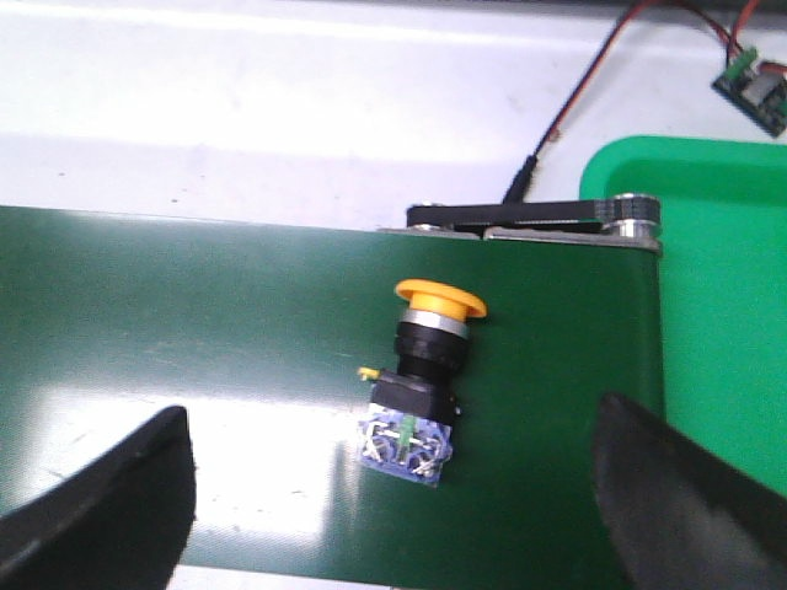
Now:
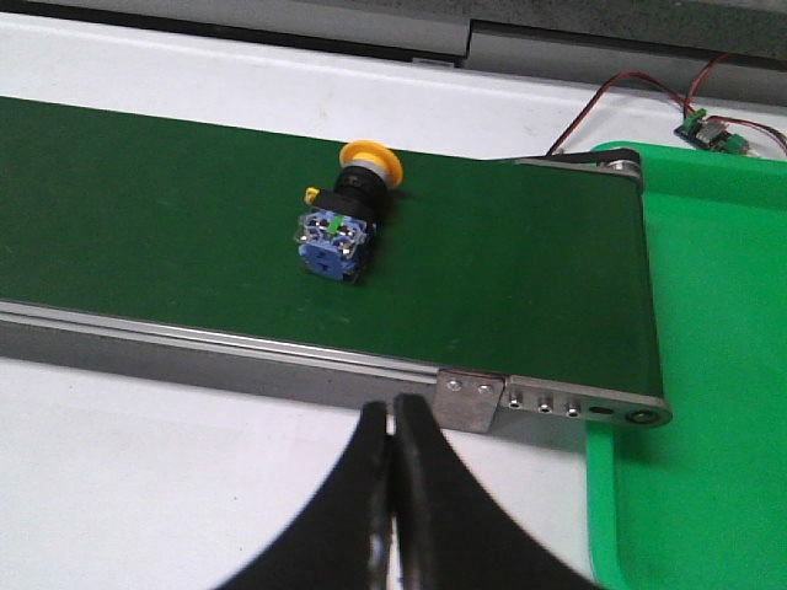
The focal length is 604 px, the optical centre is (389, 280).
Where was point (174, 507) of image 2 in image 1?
out of view
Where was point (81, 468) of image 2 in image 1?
out of view
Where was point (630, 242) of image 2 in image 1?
[643, 363]
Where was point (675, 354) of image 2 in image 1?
hidden
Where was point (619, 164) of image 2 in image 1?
[632, 225]
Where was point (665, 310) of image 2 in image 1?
[686, 381]
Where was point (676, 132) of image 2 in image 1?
[715, 86]
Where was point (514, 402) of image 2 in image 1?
out of view
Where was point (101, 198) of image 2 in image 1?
out of view
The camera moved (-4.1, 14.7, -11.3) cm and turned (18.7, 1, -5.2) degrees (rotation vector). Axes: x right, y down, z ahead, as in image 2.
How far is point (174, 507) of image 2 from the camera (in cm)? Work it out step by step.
In image 1: out of view, so can't triangulate
Depth by eye ≈ 32.0 cm
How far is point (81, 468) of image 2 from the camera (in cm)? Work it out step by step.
In image 1: out of view, so can't triangulate
Depth by eye ≈ 33.0 cm
